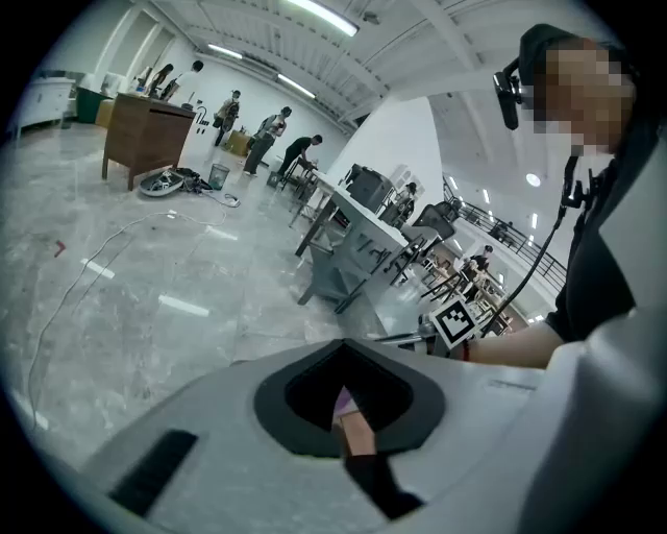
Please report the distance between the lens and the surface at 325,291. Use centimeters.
108.8 cm
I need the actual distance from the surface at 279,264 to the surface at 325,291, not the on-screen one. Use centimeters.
51.6 cm
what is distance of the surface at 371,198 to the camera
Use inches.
93.4 in
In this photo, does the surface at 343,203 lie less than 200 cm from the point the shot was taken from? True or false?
true
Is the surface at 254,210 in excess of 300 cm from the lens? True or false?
false
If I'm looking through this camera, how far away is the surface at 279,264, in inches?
51.8 in
